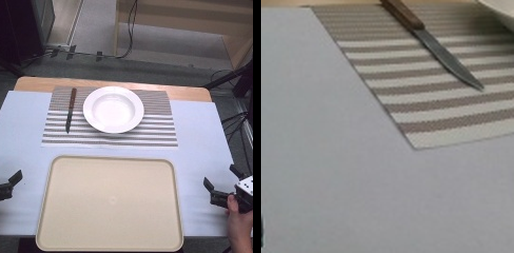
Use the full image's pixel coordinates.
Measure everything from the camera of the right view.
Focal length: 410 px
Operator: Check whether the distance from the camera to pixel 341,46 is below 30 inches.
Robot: Yes
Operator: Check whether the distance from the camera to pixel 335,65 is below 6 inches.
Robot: No
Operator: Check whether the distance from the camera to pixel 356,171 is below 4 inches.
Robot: No
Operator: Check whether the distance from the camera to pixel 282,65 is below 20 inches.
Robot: Yes
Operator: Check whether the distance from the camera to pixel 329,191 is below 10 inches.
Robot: Yes
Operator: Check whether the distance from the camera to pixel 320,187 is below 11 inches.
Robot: Yes
